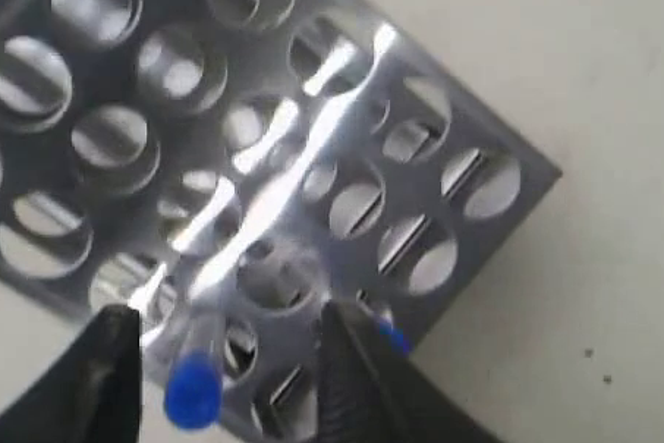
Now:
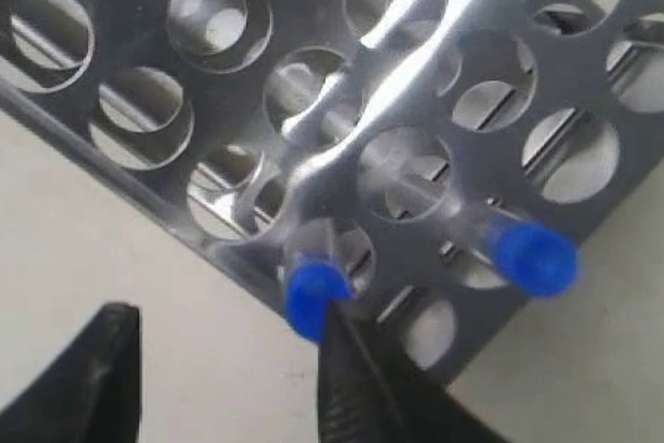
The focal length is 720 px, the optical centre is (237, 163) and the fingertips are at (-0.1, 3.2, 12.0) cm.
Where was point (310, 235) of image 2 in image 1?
[200, 327]
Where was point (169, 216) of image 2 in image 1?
[74, 316]
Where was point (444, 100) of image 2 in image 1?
[312, 214]
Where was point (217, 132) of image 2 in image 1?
[113, 245]
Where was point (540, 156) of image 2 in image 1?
[398, 255]
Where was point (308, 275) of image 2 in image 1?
[189, 370]
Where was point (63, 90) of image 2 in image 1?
out of view
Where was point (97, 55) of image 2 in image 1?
[4, 185]
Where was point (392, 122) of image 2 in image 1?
[267, 232]
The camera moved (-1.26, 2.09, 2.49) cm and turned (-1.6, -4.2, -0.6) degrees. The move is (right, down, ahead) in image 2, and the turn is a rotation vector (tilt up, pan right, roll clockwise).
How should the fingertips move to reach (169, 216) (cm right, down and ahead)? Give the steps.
In image 1: (74, 316)
Lens distortion: small
With the camera's turn undone = (74, 316) rotated by (1.6, 4.2, 0.6) degrees = (128, 292)
Parallax in y = 292 − 216 = 76 px
Pixels from centre = 292 − 163 = 129 px
Depth = (focal length × move down − pixels from centre × move ahead) / parallax = (720 × 2.09 − 129 × 2.49) / 76 = (1504.8 − 321.21) / 76 = 1183.59 / 76 = 15.6 cm
Right of the camera = (x − centre x) × depth / focal length = (169 − 237) × 15.6 / 720 = -1.5 cm
Down from the camera = (y − centre y) × depth / focal length = (216 − 163) × 15.6 / 720 = 1.1 cm
From the fingertips = (right, down, depth) − fingertips = (-1.5, 1.1, 15.6) − (-0.1, 3.2, 12.0) = (-1.4, -2.1, 3.6) cm
Would closing now pinch that exact spot? no
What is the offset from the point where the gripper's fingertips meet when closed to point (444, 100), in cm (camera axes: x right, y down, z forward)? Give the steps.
In image 1: (312, 214)
Lens distortion: small
With the camera's turn undone = (312, 214) rotated by (1.6, 4.2, 0.6) degrees = (365, 195)
Parallax in y = 195 − 100 = 95 px
Pixels from centre = 195 − 163 = 32 px
Depth = (focal length × move down − pixels from centre × move ahead) / parallax = (720 × 2.09 − 32 × 2.49) / 95 = (1504.8 − 79.68) / 95 = 1425.12 / 95 = 15.0 cm
Right of the camera = (x − centre x) × depth / focal length = (444 − 237) × 15.0 / 720 = 4.3 cm
Down from the camera = (y − centre y) × depth / focal length = (100 − 163) × 15.0 / 720 = -1.3 cm
From the fingertips = (right, down, depth) − fingertips = (4.3, -1.3, 15.0) − (-0.1, 3.2, 12.0) = (4.4, -4.5, 3.0) cm
Would closing now pinch that exact spot? no
